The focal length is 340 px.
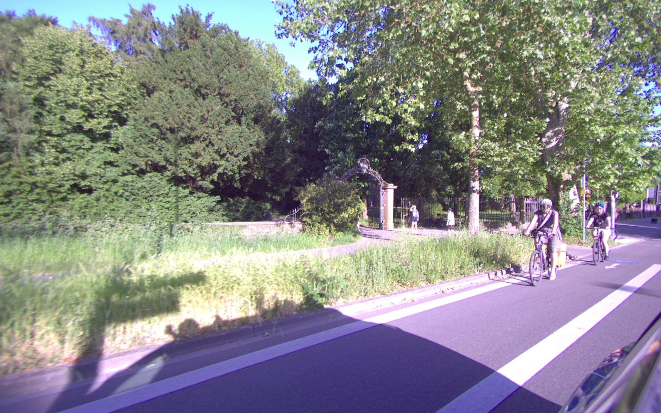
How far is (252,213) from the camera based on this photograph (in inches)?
1029

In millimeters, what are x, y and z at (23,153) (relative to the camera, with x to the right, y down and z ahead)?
(-16217, -2541, 18339)

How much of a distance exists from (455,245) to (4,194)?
21217 mm

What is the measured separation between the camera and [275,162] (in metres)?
23.7

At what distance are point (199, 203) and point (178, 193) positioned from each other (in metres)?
1.77

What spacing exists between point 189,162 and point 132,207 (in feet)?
14.1

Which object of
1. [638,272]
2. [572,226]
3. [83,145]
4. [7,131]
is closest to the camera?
[638,272]

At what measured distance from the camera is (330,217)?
1894 centimetres

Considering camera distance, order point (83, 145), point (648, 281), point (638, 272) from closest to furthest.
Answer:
1. point (648, 281)
2. point (638, 272)
3. point (83, 145)

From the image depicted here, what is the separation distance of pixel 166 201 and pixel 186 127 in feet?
16.1

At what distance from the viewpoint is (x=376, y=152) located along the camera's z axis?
31.3 m

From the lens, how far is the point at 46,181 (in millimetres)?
18133

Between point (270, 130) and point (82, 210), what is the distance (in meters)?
12.0

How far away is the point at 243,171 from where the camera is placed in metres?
23.9

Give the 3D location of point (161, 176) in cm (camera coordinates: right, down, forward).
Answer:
(-1067, -162, 2212)

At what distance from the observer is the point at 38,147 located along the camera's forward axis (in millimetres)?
18954

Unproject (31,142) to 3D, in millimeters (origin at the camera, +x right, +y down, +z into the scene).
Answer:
(-15691, -3087, 18230)

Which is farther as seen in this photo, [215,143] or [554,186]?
[215,143]

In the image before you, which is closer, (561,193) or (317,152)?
(561,193)

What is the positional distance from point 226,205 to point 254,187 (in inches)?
103

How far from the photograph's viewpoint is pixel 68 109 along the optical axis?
20554 millimetres

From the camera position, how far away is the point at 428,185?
48.8 m

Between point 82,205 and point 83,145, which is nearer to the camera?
point 82,205
